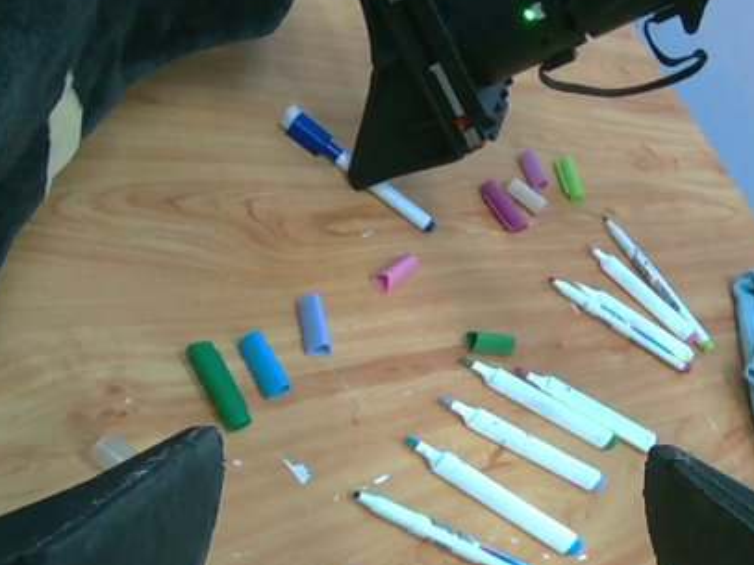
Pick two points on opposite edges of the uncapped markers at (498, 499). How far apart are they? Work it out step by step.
Physical size ≈ 10.8 cm
Edge pixels: (409, 442), (578, 550)
Size in the image = √((578 - 409)² + (550 - 442)²) = 201 px
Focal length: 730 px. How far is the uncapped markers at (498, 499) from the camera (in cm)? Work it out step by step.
Depth = focal length × physical size / size in the image = 730 × 10.8 / 201 = 39.2 cm
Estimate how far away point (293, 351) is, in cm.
35.4
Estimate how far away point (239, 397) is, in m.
0.315
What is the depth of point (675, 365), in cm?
52.8
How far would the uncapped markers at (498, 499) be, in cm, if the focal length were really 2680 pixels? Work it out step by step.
Depth = focal length × physical size / size in the image = 2680 × 10.8 / 201 = 144.0 cm
